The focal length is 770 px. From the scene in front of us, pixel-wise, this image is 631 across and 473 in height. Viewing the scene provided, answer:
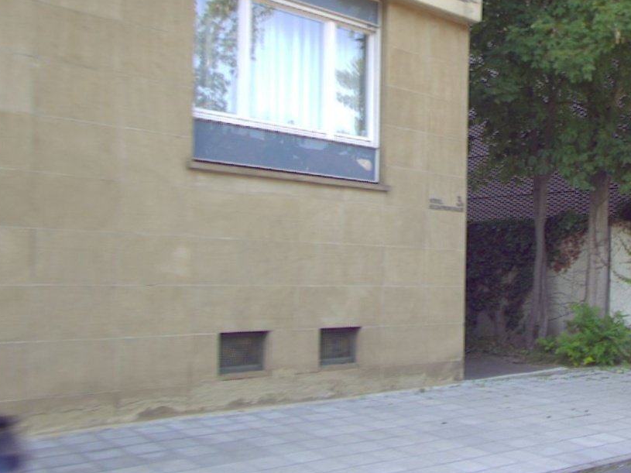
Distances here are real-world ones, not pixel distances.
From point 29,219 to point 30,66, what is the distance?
1.21 m

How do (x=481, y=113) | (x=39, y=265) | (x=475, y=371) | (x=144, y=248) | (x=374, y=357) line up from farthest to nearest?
(x=481, y=113)
(x=475, y=371)
(x=374, y=357)
(x=144, y=248)
(x=39, y=265)

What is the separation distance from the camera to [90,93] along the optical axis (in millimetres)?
7036

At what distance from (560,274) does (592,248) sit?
1106mm

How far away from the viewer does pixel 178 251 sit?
746 centimetres

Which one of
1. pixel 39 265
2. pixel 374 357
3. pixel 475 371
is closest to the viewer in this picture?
pixel 39 265

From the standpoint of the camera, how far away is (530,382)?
944 cm

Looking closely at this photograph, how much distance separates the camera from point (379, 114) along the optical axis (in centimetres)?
904

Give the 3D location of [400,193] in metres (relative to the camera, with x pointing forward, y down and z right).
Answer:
(9.08, -0.50, 1.02)

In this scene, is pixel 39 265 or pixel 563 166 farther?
pixel 563 166

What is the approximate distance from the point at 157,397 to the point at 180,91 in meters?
2.75

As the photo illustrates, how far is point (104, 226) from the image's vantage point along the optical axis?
708cm

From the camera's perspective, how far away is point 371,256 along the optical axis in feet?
28.9

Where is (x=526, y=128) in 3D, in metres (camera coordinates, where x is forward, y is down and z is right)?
(12.75, -1.77, 3.59)

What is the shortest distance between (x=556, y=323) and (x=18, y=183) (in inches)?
358

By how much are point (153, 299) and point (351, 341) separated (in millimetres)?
2452

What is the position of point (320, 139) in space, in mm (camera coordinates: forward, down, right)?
(8602, -1023, 72)

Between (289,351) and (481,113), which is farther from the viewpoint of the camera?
(481,113)

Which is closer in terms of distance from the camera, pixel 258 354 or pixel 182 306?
pixel 182 306

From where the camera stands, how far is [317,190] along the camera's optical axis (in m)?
8.38

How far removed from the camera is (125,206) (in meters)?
7.18

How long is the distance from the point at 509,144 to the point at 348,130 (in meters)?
4.66

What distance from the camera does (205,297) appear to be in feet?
25.0
